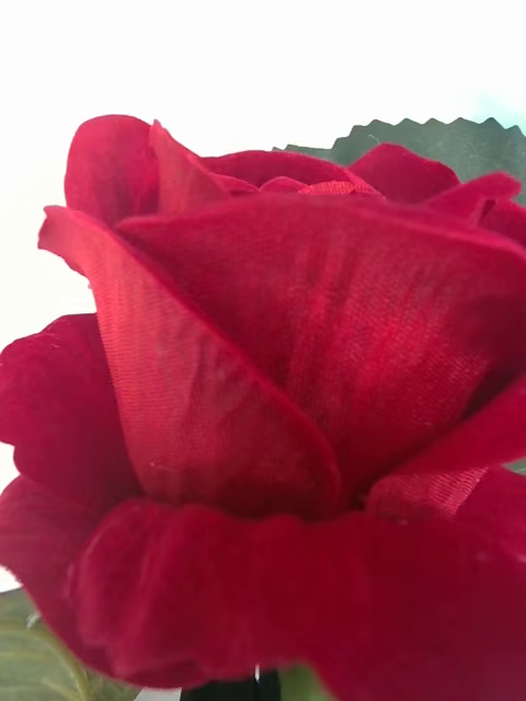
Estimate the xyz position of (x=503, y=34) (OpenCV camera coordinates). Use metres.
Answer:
(0.065, -0.084, 0.113)

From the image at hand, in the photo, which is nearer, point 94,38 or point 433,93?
point 94,38

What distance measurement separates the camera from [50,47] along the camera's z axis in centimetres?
8.6

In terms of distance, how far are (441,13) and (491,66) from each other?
0.75 inches

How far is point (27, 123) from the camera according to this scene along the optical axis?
87 millimetres

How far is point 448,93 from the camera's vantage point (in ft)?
0.36

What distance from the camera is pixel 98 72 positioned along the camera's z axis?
3.51 inches

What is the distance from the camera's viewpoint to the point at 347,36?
0.336 feet

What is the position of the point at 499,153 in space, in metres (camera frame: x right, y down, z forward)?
(0.064, -0.053, 0.114)

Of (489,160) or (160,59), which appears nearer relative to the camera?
(160,59)

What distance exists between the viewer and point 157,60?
0.09m

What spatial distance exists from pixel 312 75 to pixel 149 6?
0.04m

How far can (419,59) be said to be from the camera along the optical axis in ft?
0.35

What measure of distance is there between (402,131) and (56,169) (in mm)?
83

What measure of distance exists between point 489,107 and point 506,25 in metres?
0.02

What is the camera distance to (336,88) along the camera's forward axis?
0.338 ft

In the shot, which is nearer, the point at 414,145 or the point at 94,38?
the point at 94,38

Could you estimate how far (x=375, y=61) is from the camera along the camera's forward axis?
0.10m

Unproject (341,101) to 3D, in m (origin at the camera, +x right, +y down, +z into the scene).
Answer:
(0.020, -0.061, 0.104)

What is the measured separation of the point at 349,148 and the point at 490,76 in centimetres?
4.7

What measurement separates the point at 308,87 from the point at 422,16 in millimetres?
37
